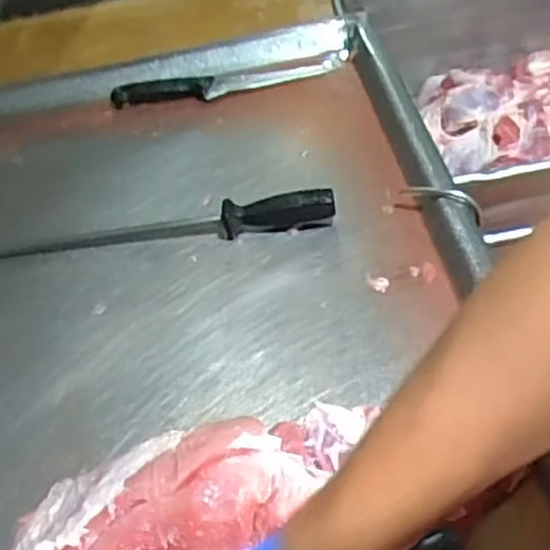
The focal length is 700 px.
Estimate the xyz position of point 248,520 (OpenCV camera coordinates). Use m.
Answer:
(-0.016, 0.155, 0.437)

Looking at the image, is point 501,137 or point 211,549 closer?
point 211,549

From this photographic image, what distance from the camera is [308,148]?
808mm

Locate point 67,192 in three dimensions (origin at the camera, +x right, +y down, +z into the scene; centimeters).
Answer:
(-24.6, -9.8, 85.1)

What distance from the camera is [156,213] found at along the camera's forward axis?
0.81m

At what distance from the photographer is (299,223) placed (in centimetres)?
73.6

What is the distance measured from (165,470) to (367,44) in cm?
68.6

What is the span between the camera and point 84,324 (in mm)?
707

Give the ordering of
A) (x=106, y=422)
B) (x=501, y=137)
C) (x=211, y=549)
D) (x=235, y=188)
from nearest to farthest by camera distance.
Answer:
(x=211, y=549), (x=106, y=422), (x=235, y=188), (x=501, y=137)

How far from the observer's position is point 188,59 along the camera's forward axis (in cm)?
97.4

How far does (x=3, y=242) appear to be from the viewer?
79.7 centimetres

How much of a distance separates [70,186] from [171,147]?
0.13 metres

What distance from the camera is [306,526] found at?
311mm

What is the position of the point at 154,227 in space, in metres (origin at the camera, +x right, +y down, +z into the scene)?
(-0.127, -0.050, 0.754)

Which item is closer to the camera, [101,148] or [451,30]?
[101,148]

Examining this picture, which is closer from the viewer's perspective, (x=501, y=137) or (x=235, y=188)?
(x=235, y=188)

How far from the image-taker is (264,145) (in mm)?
846

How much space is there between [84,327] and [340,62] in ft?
1.63

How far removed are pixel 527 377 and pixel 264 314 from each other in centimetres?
41.3

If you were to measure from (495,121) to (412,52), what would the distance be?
0.24 m

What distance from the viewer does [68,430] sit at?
0.63 m

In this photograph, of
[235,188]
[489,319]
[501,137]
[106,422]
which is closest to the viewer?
[489,319]
